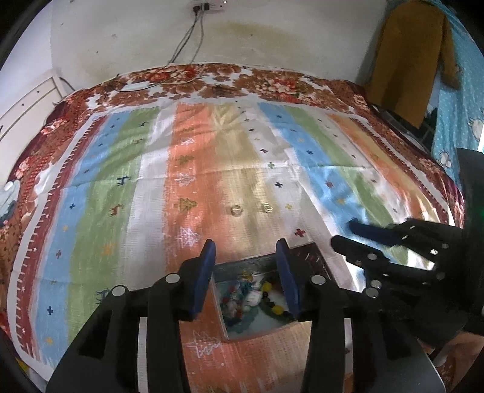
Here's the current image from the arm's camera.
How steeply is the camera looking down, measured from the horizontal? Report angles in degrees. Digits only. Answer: 49
